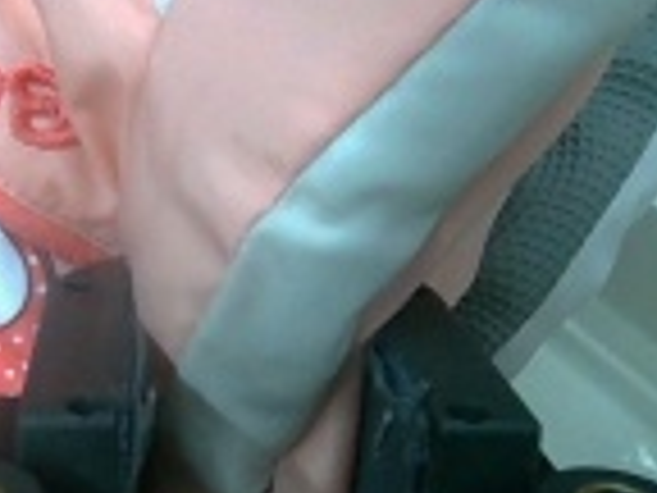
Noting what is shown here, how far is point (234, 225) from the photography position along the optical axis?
81mm

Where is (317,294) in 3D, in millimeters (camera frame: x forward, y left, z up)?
(82, 1, -4)

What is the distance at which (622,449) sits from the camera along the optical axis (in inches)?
11.41

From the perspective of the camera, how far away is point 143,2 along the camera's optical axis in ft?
0.29

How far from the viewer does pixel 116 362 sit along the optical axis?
7.8 centimetres

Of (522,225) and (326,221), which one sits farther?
(522,225)

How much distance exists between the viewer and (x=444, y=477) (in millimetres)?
76

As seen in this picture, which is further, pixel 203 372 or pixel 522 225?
pixel 522 225

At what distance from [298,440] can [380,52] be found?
0.120 ft

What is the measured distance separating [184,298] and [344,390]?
0.055 feet

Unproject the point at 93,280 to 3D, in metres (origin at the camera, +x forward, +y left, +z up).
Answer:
(0.091, 0.022, -0.003)

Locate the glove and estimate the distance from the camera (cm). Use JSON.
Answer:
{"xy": [358, 52], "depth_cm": 7.5}

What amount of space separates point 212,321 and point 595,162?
5.4 cm

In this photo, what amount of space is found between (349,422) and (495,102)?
0.03 meters

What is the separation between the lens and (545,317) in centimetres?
12.4

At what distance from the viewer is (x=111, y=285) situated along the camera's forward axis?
9.0 centimetres

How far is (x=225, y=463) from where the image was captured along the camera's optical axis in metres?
0.09

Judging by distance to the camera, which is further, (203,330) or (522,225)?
(522,225)
